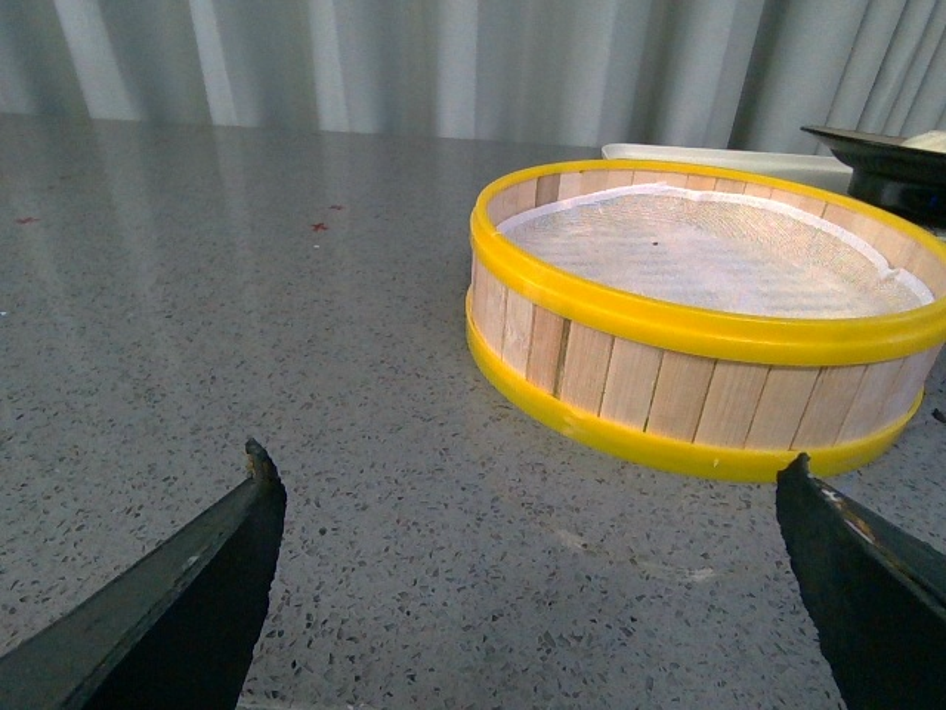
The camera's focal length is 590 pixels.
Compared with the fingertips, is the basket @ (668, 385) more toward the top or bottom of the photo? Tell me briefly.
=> The basket @ (668, 385) is closer to the top edge than the fingertips.
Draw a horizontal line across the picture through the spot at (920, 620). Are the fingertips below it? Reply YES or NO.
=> NO.
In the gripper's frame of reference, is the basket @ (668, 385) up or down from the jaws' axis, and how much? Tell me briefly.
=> Move 4.1 cm down.
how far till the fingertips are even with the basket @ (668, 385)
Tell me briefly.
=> Approx. 9.8 cm.
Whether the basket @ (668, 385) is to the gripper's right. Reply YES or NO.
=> YES
